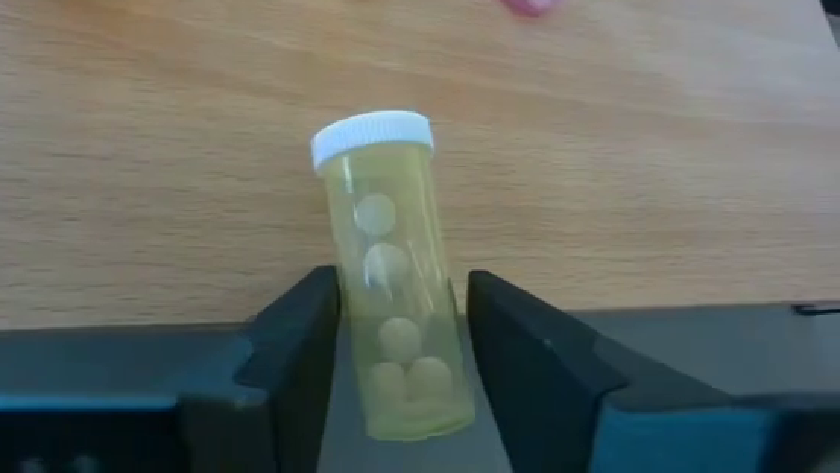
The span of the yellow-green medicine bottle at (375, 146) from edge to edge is 21 millimeters.
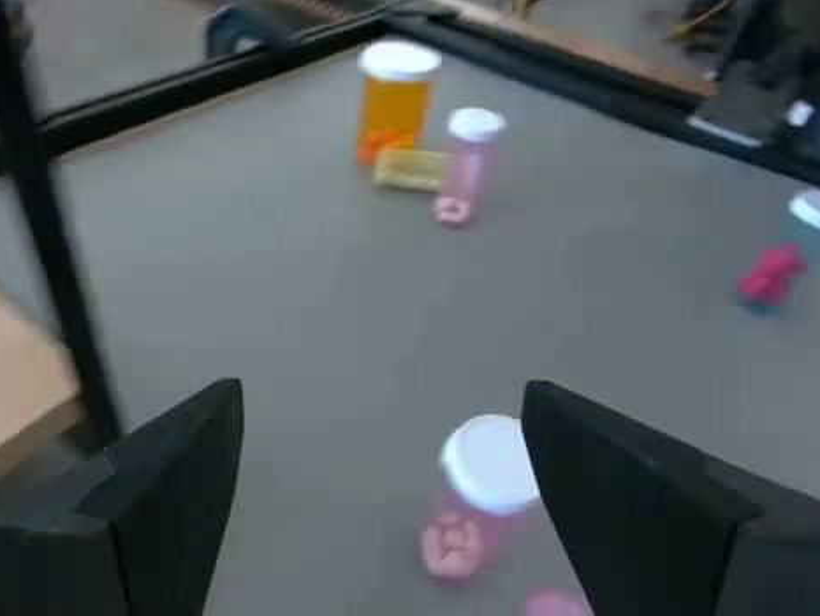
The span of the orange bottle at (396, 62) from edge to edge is 38 millimeters.
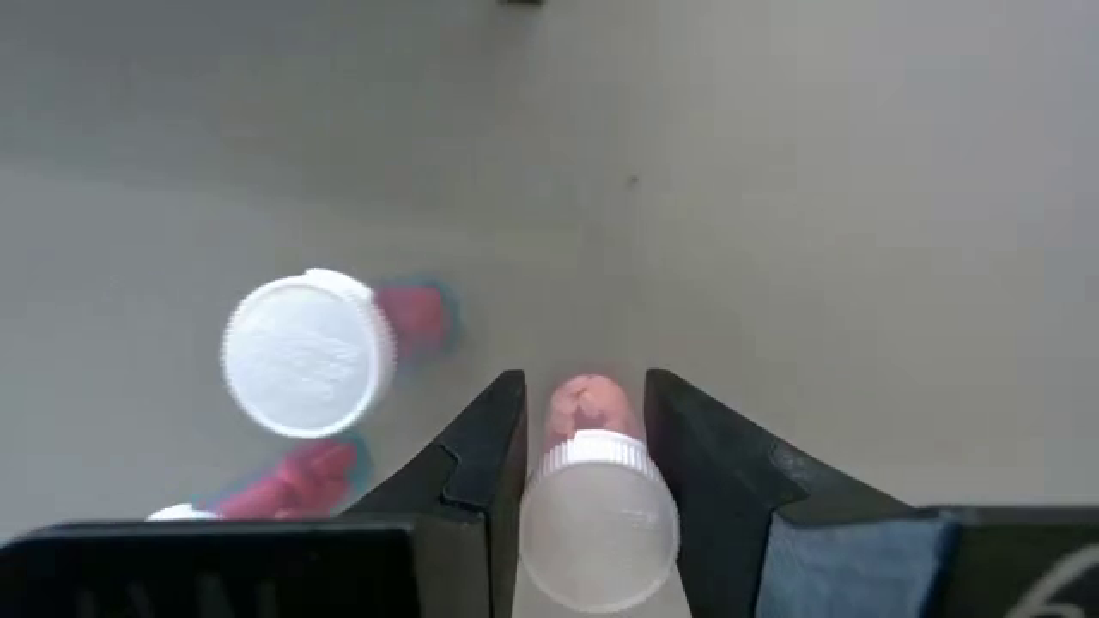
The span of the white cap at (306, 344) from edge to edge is 29 millimeters.
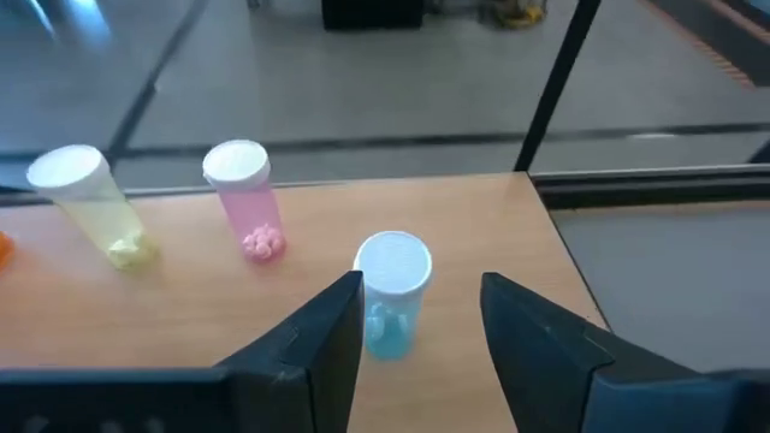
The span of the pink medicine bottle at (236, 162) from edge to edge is 24 millimeters.
